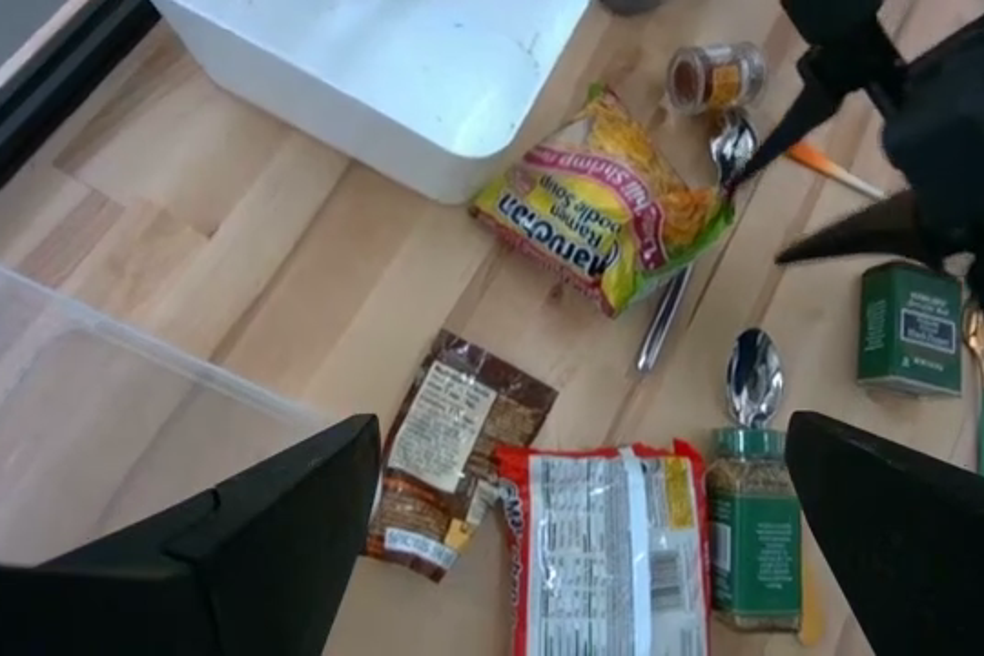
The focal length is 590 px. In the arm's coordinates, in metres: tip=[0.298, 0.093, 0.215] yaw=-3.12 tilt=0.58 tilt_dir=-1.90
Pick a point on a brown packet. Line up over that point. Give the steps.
Brown packet: pixel (445, 447)
Spot straight below the gripper: (465, 443)
Offset right in the picture: about -0.010 m
Offset up in the picture: about -0.003 m
Picture right, in the arm's axes = (cos(yaw), sin(yaw)) = (cos(-3.12), sin(-3.12)) = (-1.000, -0.022)
Picture up, in the arm's axes = (-sin(yaw), cos(yaw)) = (0.022, -1.000)
Move = offset right * picture right + offset up * picture up = -0.010 * (-1.000, -0.022) + (-0.003) * (0.022, -1.000) = (0.010, 0.003) m
New position = tip + move = (0.298, 0.093) + (0.010, 0.003) = (0.308, 0.096) m
Length of the move = sqrt(0.010^2 + 0.003^2) = 0.010 m
Lined up before the move (within 0.02 m)? 0.010 < 0.02, so yes
